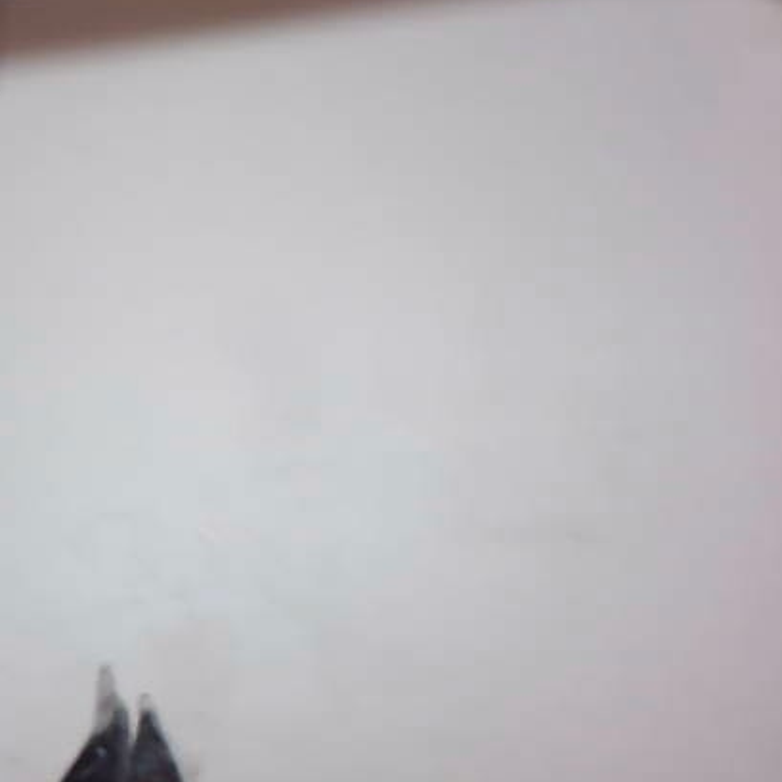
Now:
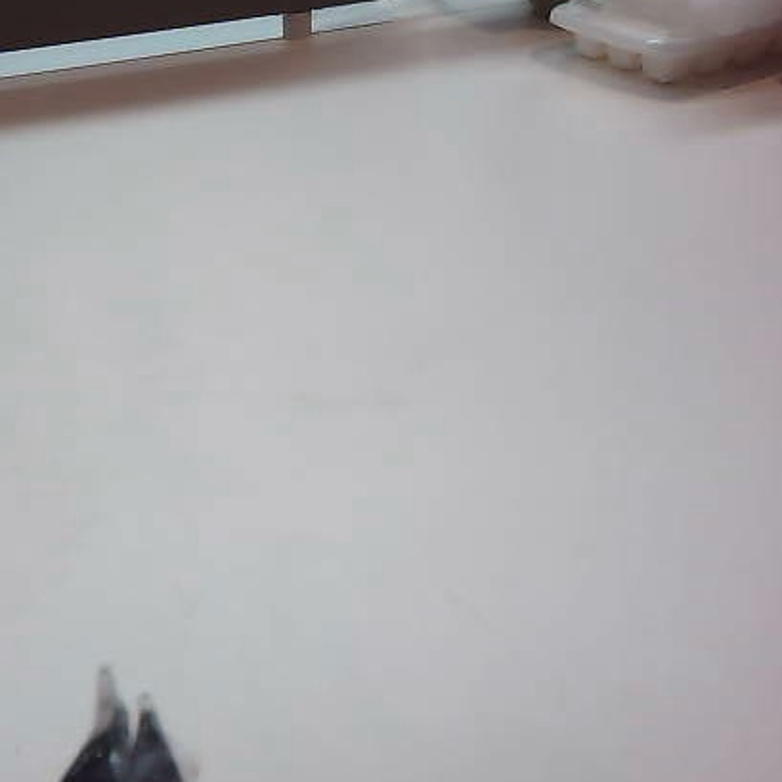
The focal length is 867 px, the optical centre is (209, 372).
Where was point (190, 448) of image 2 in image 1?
[348, 594]
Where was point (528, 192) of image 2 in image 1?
[754, 201]
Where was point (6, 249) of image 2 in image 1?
[112, 246]
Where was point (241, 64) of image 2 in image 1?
out of view
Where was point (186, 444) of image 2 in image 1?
[343, 587]
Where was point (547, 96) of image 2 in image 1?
[770, 39]
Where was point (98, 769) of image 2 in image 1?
on the gripper
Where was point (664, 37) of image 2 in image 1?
out of view
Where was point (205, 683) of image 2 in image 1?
out of view
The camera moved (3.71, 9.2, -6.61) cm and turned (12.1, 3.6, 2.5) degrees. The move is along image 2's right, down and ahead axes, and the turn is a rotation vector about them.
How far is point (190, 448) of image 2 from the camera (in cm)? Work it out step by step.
In image 1: (348, 594)
Lens distortion: small
With the camera's turn undone = (348, 594) rotated by (-12.1, -3.6, -2.5) degrees = (316, 795)
Parallax in y = 795 - 448 = 347 px
Pixels from centre = 795 - 372 = 423 px
Depth = (focal length × move down - pixels from centre × move ahead) / parallax = (867 × 9.2 - 423 × (-6.61)) / 347 = (7976.4 - (-2796.03)) / 347 = 10772.43 / 347 = 31.0 cm
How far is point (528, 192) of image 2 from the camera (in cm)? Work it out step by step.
In image 1: (754, 201)
Lens distortion: small
With the camera's turn undone = (754, 201) rotated by (-12.1, -3.6, -2.5) degrees = (667, 368)
Parallax in y = 368 - 192 = 176 px
Pixels from centre = 368 - 372 = -4 px
Depth = (focal length × move down - pixels from centre × move ahead) / parallax = (867 × 9.2 - (-4) × (-6.61)) / 176 = (7976.4 - 26.44) / 176 = 7949.96 / 176 = 45.2 cm
